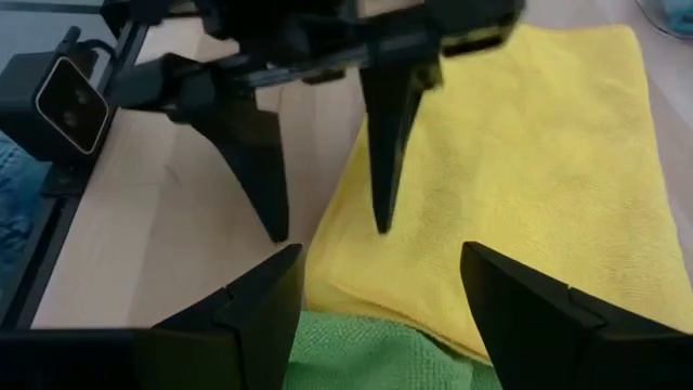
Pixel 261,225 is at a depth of 0.203 metres.
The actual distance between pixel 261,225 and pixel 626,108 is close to 0.290 metres.
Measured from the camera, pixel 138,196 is 0.208 metres away.
